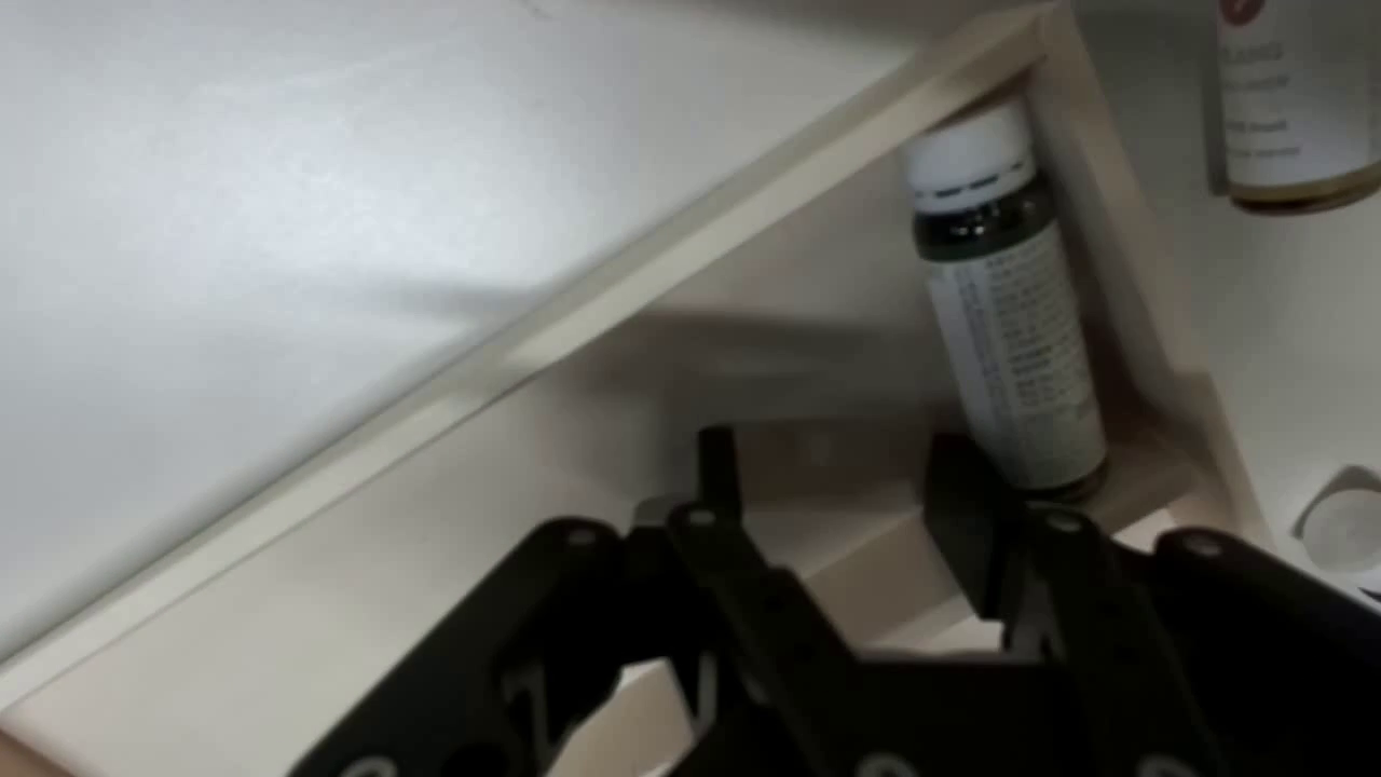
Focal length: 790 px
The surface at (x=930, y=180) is 2 cm above the table.
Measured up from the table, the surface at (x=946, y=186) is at 2 cm.
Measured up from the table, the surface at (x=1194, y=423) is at 2 cm.
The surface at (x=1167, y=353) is 2 cm above the table.
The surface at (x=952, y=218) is 2 cm above the table.
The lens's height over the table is 15 cm.
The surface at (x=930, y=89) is 2 cm above the table.
